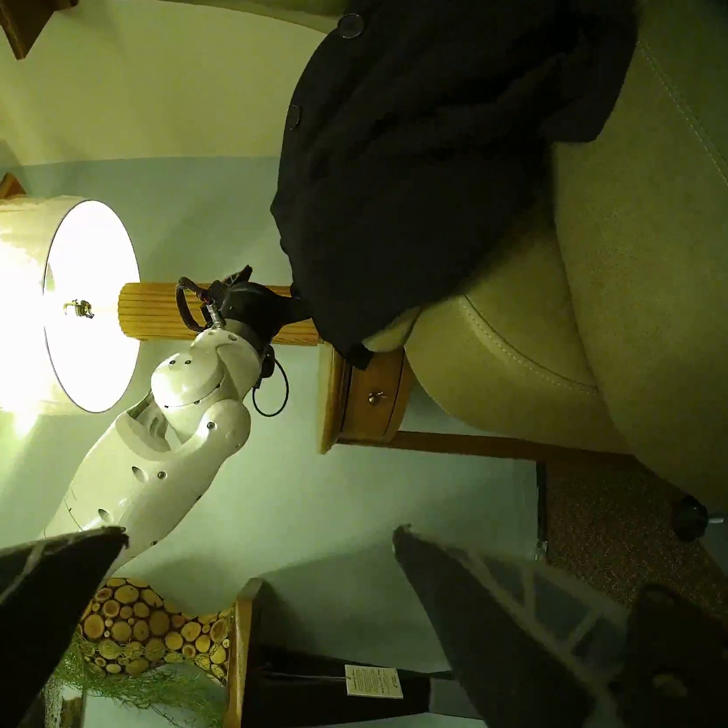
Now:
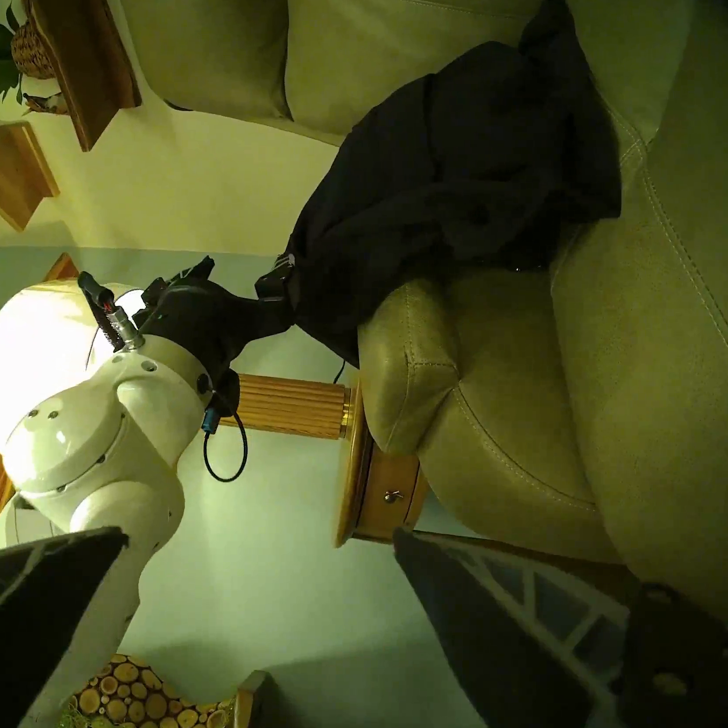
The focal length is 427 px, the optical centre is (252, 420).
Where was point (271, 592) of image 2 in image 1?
[260, 503]
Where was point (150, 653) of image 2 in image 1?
[148, 573]
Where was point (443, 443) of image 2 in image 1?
[431, 332]
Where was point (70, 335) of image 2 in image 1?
[21, 257]
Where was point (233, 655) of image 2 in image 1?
[229, 566]
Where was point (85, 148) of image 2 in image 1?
[19, 56]
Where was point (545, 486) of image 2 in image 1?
[543, 371]
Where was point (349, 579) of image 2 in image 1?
[336, 483]
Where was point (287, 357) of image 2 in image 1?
[258, 264]
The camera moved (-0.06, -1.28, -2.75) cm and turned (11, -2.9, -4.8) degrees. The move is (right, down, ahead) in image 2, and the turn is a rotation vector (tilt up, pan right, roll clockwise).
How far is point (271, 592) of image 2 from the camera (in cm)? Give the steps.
Same point in image 1: (260, 503)
Lens distortion: small
With the camera's turn undone = (260, 503) rotated by (-11, 2.9, 4.8) degrees = (272, 594)
Shift in y = 594 − 592 = 2 px, too small to triangulate
Depth ≈ 110.0 cm
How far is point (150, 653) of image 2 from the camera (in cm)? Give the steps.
Same point in image 1: (148, 573)
Lens distortion: too large to triangulate
Depth ≈ 105.9 cm
